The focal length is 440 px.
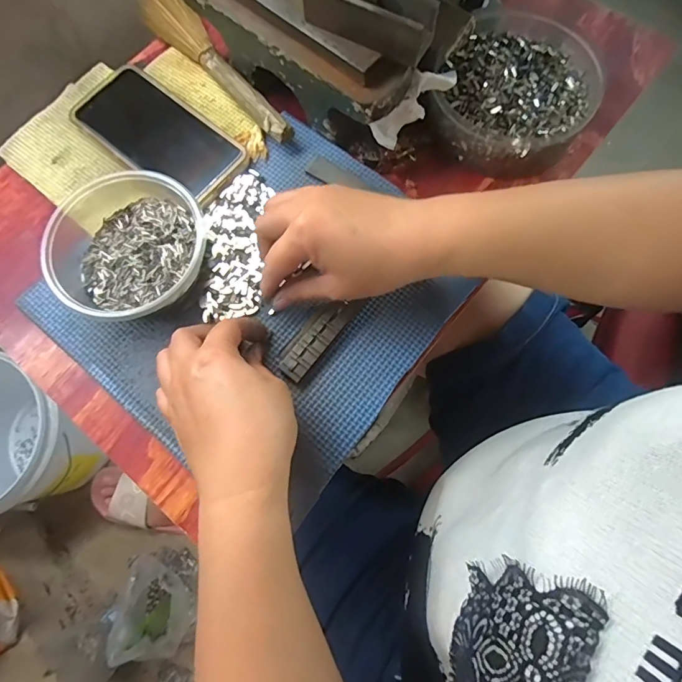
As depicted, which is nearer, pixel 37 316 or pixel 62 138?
pixel 37 316

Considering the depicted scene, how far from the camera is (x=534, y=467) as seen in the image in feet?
0.925

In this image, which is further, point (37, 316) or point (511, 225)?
point (37, 316)

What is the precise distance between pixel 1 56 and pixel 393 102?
46.8 cm

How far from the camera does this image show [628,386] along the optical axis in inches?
18.11

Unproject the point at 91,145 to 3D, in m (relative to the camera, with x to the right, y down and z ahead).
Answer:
(-0.222, -0.174, 0.389)

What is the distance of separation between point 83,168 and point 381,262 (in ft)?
0.969

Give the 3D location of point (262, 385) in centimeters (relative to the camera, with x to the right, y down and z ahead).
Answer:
(-4.7, 2.6, 26.1)

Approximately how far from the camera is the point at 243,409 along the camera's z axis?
9.57 inches

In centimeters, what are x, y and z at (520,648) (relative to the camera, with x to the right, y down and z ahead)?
(7.2, 12.3, 17.5)

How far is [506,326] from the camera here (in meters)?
0.430

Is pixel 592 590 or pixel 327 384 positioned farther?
pixel 327 384

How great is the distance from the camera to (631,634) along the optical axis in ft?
0.535

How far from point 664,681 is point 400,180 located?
1.152 feet

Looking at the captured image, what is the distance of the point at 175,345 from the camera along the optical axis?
0.286 m

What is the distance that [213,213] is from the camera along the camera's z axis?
36.4 cm

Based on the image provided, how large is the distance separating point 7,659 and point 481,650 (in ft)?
2.927

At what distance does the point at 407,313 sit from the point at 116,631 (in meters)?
0.839

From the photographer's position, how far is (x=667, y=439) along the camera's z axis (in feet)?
0.628

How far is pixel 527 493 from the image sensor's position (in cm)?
25.9

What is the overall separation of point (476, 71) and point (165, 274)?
0.302 m

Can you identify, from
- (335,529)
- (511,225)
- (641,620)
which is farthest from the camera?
(335,529)

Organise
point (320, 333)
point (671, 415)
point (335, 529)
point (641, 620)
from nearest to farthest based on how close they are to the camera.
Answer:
1. point (641, 620)
2. point (671, 415)
3. point (320, 333)
4. point (335, 529)
